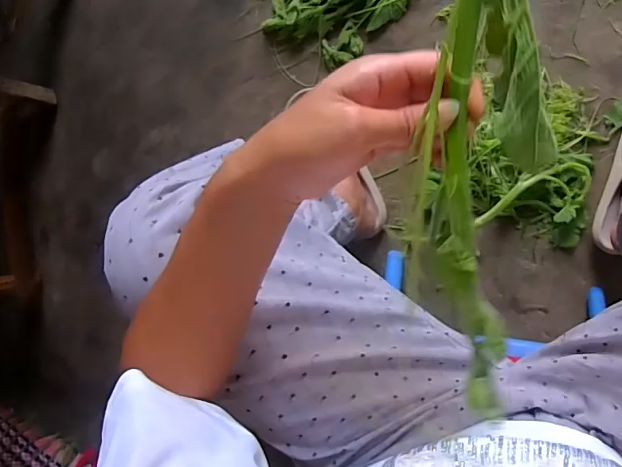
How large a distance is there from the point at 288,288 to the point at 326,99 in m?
0.21

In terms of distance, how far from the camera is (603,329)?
0.36 metres

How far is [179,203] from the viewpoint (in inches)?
15.28

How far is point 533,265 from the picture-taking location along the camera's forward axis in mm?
733

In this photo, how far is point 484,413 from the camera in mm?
316

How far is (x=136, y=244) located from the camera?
1.226 ft

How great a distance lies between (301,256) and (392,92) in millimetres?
233

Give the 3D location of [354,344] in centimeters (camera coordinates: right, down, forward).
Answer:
(3.7, 10.1, 44.3)

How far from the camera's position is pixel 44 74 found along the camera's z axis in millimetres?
974

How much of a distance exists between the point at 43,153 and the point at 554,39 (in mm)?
1062

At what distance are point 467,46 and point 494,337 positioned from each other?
0.600ft

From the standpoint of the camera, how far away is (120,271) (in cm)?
38.4

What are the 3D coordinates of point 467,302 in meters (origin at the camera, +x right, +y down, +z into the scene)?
(0.092, 0.043, 0.282)

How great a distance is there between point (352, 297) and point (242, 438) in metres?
0.19

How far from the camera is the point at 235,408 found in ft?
1.36

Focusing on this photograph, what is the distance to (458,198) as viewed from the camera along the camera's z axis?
0.25 metres

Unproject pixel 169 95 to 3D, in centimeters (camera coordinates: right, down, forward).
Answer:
(-27.4, -24.2, 86.5)

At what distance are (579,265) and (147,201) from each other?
26.42 inches
